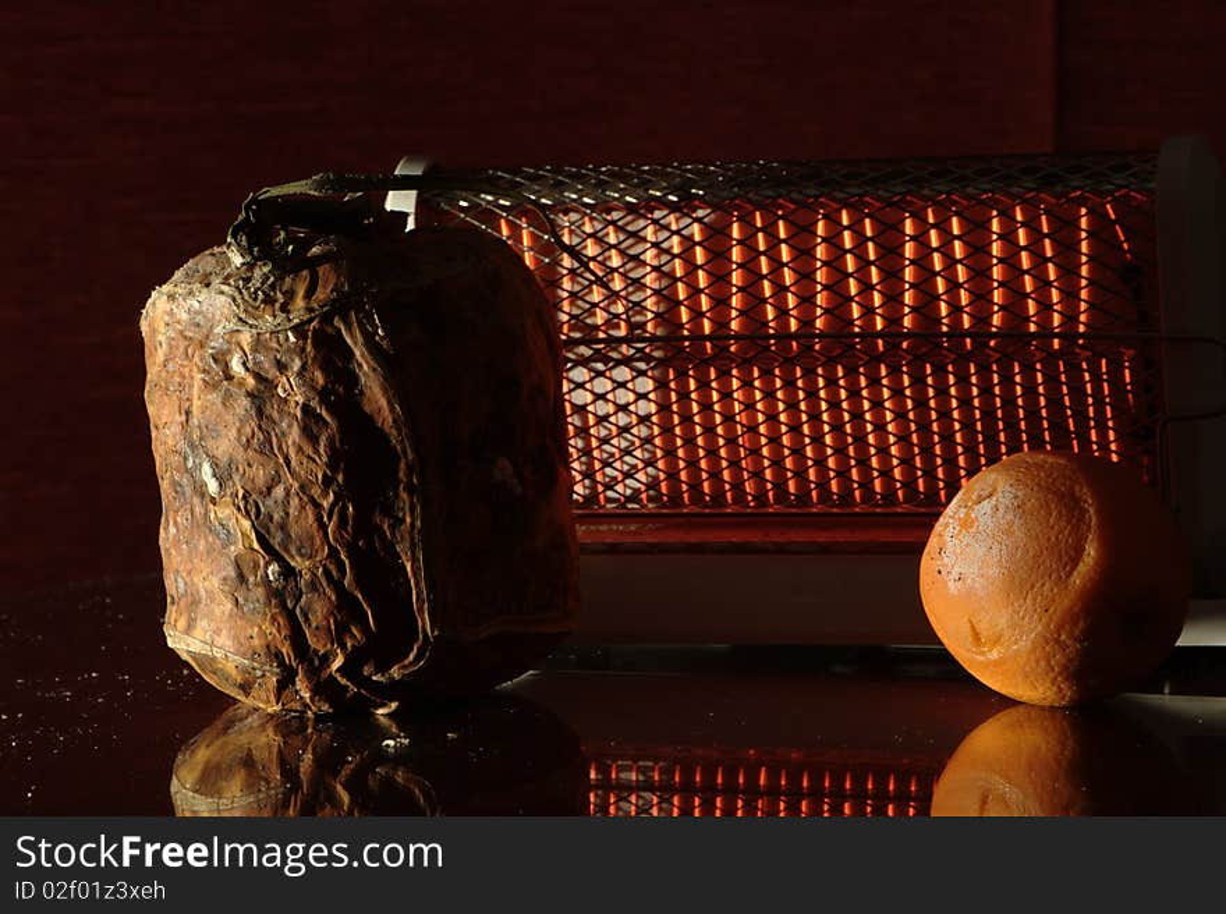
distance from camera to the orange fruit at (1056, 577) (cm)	64.9
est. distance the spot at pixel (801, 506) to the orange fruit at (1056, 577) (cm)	13.5
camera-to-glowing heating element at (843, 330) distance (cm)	75.2
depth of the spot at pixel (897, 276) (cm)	75.4
